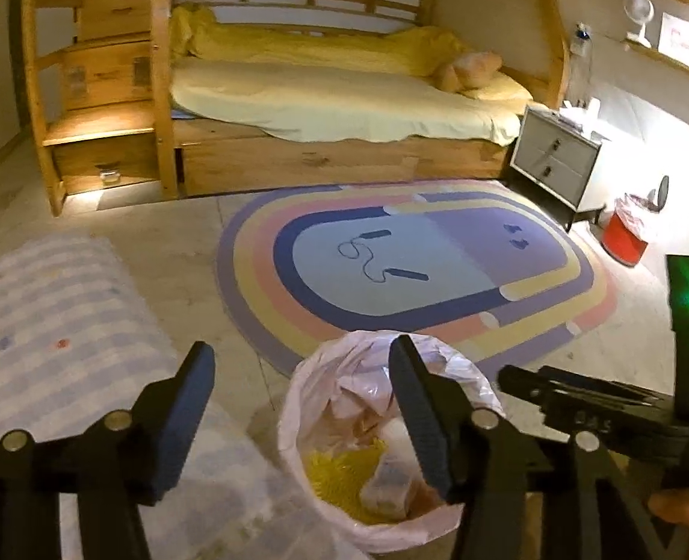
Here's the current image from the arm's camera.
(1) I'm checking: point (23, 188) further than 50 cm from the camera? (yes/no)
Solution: Yes
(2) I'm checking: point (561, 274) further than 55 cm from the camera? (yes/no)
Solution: Yes
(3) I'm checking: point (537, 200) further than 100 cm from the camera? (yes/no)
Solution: Yes
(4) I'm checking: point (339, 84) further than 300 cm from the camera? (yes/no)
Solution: No
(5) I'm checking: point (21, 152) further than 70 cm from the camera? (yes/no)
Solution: Yes
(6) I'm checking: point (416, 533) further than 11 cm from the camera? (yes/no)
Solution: Yes
